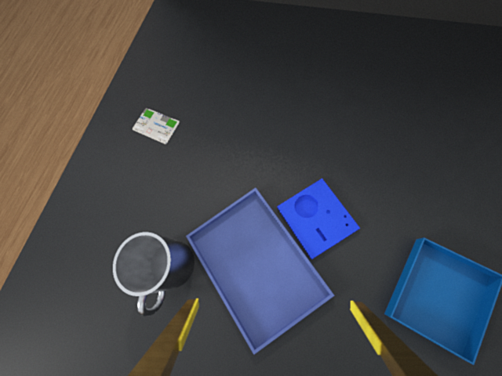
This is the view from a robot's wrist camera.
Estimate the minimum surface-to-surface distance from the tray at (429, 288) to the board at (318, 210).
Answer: 0.08 m
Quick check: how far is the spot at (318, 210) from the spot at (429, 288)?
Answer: 0.19 m
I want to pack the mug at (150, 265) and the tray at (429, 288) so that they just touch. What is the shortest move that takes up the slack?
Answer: 0.29 m
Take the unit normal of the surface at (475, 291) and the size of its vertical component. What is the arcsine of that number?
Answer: 90 degrees
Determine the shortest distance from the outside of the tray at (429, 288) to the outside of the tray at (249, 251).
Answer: 0.07 m
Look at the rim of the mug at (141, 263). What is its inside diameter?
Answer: 0.07 m
